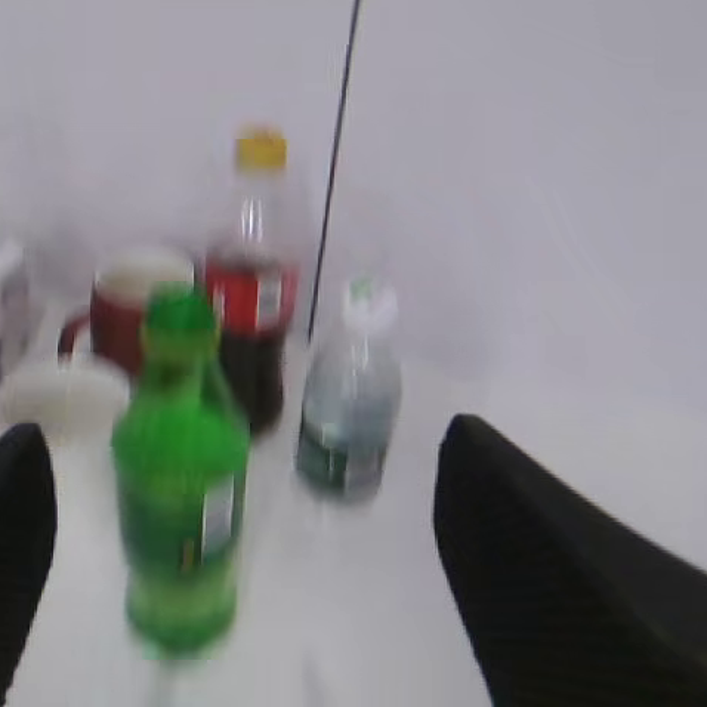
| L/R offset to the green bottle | Left by 29mm |
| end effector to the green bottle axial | 183mm |
